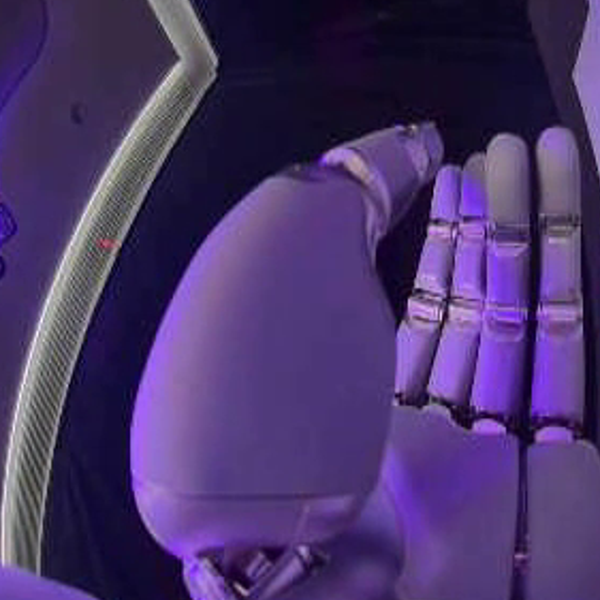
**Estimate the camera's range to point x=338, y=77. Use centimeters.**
92.7 cm.

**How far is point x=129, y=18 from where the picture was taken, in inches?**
The camera is 42.5 in from point x=129, y=18.

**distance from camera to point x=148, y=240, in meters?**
1.206 m or so.

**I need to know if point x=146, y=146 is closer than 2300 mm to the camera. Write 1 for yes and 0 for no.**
1

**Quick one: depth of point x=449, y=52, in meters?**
It's roughly 0.723 m from the lens.

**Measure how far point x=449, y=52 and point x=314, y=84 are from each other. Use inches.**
Somewhere around 20.2 in.

